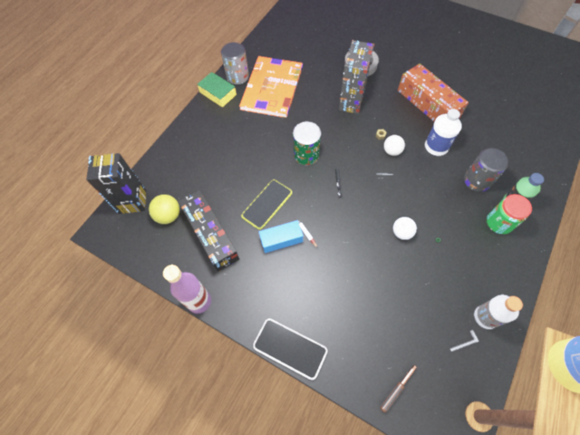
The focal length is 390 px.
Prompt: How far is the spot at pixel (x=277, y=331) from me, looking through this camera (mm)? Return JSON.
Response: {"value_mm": 918}

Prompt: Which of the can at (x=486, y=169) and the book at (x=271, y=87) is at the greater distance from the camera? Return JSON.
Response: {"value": "book"}

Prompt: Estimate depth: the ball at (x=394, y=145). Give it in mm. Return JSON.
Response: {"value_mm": 1090}

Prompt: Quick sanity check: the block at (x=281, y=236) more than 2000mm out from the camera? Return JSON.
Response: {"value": false}

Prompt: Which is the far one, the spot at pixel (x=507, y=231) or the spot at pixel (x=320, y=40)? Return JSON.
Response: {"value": "spot at pixel (x=320, y=40)"}

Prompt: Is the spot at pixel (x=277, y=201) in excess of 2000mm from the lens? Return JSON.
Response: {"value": false}

